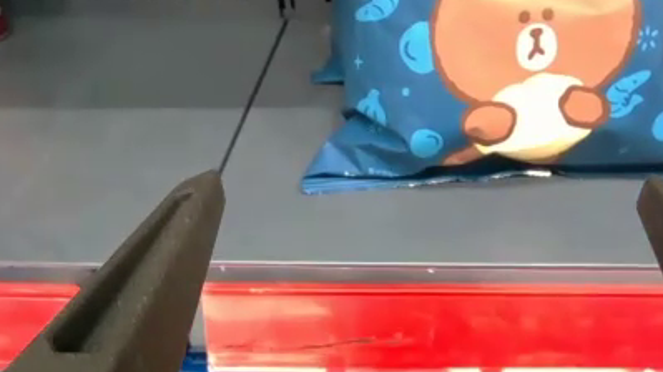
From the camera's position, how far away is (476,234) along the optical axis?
0.801 feet

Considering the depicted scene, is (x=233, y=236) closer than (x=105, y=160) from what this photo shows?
Yes

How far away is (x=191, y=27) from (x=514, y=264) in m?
0.353

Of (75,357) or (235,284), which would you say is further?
(235,284)

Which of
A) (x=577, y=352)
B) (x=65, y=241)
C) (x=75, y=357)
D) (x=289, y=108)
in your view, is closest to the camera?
(x=75, y=357)

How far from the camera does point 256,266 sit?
0.781 feet

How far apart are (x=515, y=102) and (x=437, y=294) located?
0.347 ft

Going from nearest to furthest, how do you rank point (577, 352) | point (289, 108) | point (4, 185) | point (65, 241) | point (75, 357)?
point (75, 357) < point (577, 352) < point (65, 241) < point (4, 185) < point (289, 108)

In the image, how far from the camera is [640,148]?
0.844 feet

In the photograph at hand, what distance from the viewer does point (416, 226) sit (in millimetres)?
252

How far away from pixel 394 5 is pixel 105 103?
0.684ft

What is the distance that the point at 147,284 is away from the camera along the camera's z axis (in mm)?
91

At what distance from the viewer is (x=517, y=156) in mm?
271

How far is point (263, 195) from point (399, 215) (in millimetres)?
70

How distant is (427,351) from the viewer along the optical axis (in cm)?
23.6

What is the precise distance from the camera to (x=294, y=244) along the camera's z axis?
9.71 inches

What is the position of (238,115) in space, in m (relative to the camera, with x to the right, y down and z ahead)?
(-0.057, -0.044, 0.350)

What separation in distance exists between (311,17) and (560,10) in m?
0.275

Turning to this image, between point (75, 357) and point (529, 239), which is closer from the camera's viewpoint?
point (75, 357)

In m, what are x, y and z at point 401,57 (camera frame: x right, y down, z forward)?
(0.035, -0.063, 0.266)

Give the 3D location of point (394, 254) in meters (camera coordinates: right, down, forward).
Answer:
(0.028, 0.030, 0.237)

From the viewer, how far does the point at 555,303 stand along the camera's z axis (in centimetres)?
22.2

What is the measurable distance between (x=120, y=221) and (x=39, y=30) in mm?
285
